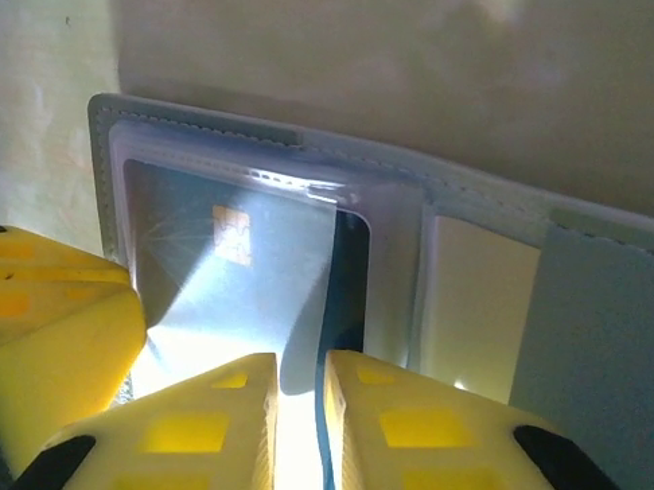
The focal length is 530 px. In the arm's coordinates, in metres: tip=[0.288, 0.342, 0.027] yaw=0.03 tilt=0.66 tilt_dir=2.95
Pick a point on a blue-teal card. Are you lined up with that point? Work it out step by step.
Blue-teal card: pixel (224, 291)
Where the gripper would land if lowered vertically: (315, 365)
Error right in the image ≈ -0.022 m
Error up in the image ≈ 0.008 m
Image right, in the arm's axes = (cos(yaw), sin(yaw)) = (cos(0.03), sin(0.03)) = (1.000, 0.030)
Image up, in the arm's axes = (-sin(yaw), cos(yaw)) = (-0.030, 1.000)
Move = error right · image right + error up · image up = -0.022 · (1.000, 0.030) + 0.008 · (-0.030, 1.000) = (-0.022, 0.007) m
New position = tip + move = (0.288, 0.342) + (-0.022, 0.007) = (0.266, 0.349) m
Length of the move = √((-0.022)² + 0.007²) = 0.023 m
Lined up (within 0.02 m)? 0.023 ≥ 0.02, so no
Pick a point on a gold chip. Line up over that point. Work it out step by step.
Gold chip: pixel (232, 234)
Where the gripper would land if lowered vertically: (315, 365)
Error right in the image ≈ -0.018 m
Error up in the image ≈ 0.022 m
Image right, in the arm's axes = (cos(yaw), sin(yaw)) = (cos(0.03), sin(0.03)) = (1.000, 0.030)
Image up, in the arm's axes = (-sin(yaw), cos(yaw)) = (-0.030, 1.000)
Move = error right · image right + error up · image up = -0.018 · (1.000, 0.030) + 0.022 · (-0.030, 1.000) = (-0.019, 0.021) m
New position = tip + move = (0.288, 0.342) + (-0.019, 0.021) = (0.269, 0.363) m
Length of the move = √((-0.019)² + 0.021²) = 0.028 m
Lined up before moving (within 0.02 m)? 0.028 ≥ 0.02, so no
